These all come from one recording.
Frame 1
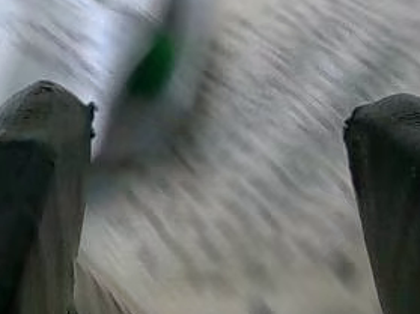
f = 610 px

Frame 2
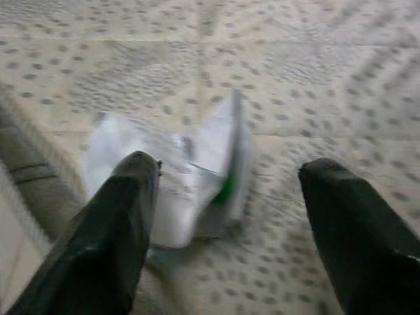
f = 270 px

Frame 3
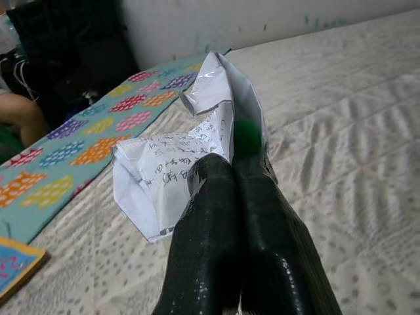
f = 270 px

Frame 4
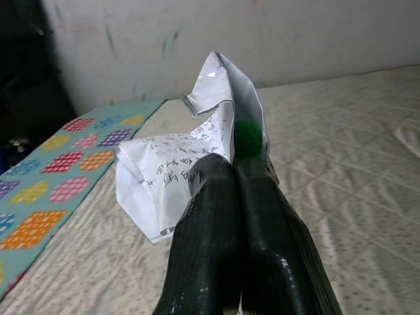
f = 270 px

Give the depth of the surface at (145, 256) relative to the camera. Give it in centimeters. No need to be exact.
56 cm
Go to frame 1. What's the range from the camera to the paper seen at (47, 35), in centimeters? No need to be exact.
15 cm
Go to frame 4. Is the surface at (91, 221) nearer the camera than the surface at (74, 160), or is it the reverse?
the surface at (91, 221)
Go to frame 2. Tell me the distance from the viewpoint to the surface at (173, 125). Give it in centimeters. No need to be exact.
15 cm
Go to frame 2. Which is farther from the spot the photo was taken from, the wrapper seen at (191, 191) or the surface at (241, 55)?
the surface at (241, 55)
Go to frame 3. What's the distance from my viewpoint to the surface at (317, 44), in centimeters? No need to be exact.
96 cm
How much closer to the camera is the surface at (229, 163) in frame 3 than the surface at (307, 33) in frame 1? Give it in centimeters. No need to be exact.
9 cm
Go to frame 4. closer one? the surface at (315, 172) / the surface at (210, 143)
the surface at (210, 143)
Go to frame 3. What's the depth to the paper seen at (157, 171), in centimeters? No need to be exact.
12 cm
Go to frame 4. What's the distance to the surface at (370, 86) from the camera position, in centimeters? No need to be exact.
103 cm
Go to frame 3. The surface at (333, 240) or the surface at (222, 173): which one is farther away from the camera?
the surface at (333, 240)
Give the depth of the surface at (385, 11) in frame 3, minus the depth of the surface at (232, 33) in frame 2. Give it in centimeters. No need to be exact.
82 cm
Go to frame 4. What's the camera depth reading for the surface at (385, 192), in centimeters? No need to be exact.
57 cm
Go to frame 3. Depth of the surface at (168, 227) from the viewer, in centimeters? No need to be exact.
11 cm
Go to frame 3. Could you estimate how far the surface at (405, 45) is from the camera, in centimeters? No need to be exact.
71 cm
